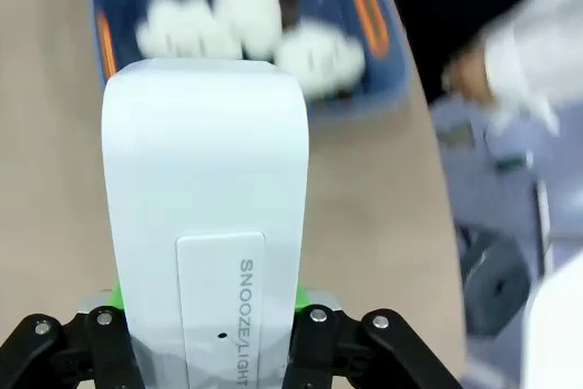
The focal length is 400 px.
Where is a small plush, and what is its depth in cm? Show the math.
Pixel: (323, 58)
Endpoints: (294, 29), (350, 88)
Apparent span = sqrt((350 - 294)^2 + (88 - 29)^2) = 81 px
Actual span: about 8.4 cm
Distance = focal length * actual span / apparent span = 400 * 8.4 / 81 = 41.5 cm
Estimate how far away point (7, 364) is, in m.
0.08
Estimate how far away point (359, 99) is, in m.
0.42
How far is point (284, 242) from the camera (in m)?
0.09
